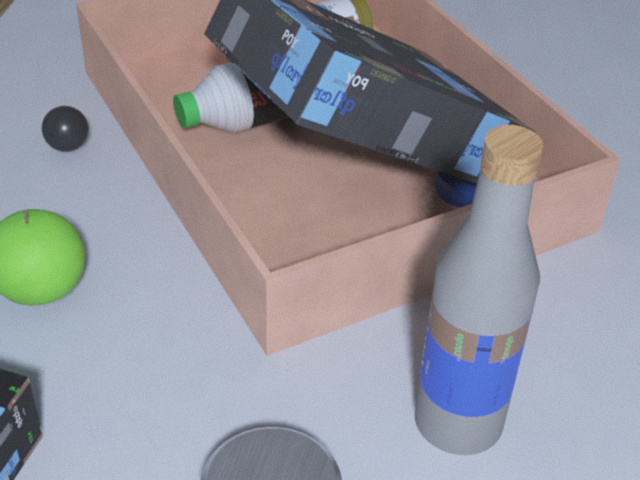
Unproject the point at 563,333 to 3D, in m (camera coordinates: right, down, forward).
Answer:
(0.178, 0.068, 0.743)

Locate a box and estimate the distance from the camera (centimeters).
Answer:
[358,83], 68.9 centimeters

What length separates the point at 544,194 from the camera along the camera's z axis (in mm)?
757

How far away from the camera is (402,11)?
992mm

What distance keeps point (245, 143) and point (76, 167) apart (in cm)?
14.7

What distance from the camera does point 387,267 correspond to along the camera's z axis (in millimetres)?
721

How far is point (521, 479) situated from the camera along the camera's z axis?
0.648m

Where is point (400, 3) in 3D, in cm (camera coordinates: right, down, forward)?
(7.9, -23.1, 99.0)

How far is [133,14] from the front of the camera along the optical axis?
0.954 meters

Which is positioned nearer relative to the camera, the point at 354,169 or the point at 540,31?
the point at 354,169

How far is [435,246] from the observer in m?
0.733

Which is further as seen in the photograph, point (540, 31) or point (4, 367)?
point (540, 31)

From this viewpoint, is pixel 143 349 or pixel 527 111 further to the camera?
pixel 527 111

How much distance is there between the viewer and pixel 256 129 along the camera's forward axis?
0.911 metres

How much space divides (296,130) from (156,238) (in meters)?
0.181

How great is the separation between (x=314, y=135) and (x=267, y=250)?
0.156 meters

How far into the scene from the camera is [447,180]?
2.741 ft

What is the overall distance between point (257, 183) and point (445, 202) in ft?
0.519
